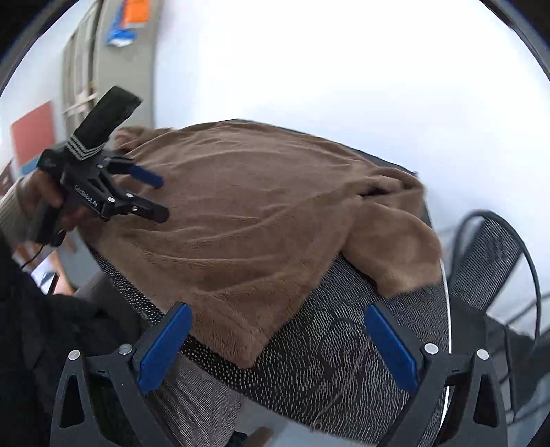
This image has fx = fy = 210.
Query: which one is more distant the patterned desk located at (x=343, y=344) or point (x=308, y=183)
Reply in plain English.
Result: Point (x=308, y=183) is deeper.
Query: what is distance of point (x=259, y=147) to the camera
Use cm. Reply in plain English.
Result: Roughly 47.8 cm.
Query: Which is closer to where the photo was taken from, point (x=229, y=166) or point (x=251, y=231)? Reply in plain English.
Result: Going with point (x=251, y=231).
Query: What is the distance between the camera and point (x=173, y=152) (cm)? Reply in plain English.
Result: Depth: 41.6 cm.
